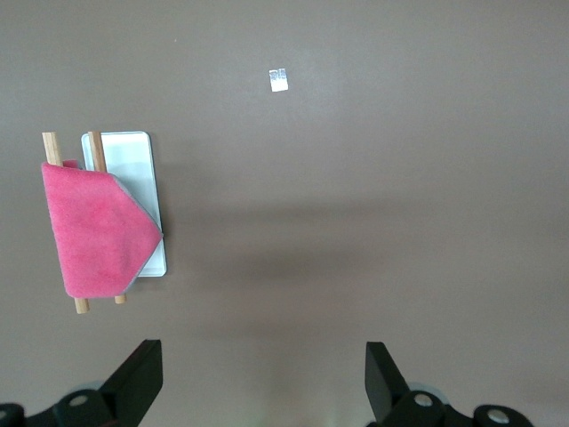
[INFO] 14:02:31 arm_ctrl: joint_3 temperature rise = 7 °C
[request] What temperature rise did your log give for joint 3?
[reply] The log gave a rise of 7 °C for joint 3.
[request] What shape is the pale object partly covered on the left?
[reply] It's a rectangle with rounded corners.
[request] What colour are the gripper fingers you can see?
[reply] Black
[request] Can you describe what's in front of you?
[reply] A pink cloth lies over two wooden sticks and part of a pale, flat rectangular object, on the left of a plain grey-brown surface. A tiny shiny and white scrap sits by itself further up. Two gripper fingers reach in at the bottom, with nothing held between them.
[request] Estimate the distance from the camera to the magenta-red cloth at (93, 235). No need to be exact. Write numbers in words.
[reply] Forty-five centimetres
